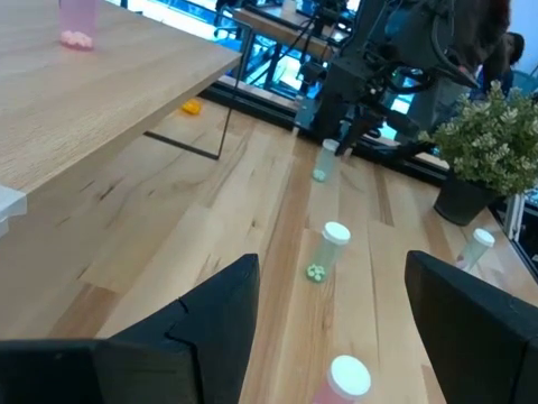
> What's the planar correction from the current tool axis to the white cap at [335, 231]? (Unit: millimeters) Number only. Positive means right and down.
[25, 89]
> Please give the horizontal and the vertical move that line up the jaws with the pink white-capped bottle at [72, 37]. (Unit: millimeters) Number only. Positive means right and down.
[-176, -81]
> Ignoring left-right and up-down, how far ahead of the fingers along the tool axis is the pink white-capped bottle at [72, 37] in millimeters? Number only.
190
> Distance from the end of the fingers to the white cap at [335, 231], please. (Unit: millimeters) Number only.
245
